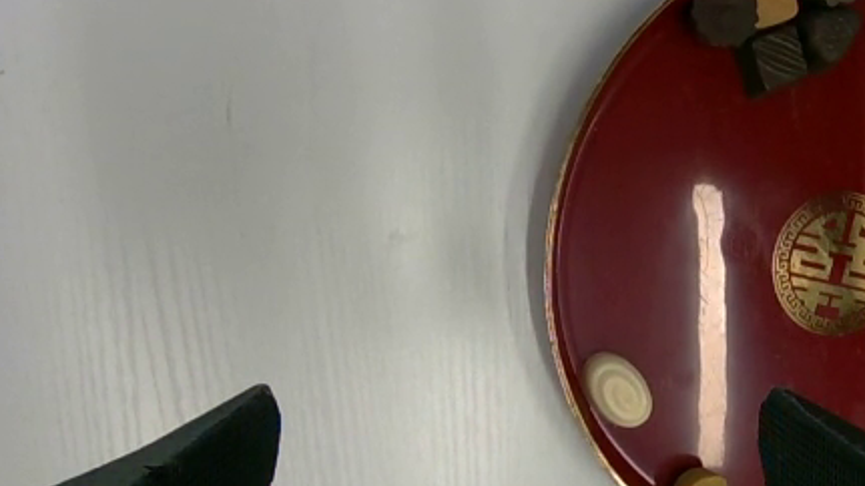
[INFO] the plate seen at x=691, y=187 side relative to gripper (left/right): right
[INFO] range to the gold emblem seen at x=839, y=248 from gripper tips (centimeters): 28
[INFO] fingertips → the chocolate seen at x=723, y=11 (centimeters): 25
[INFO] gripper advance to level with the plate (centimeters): 19
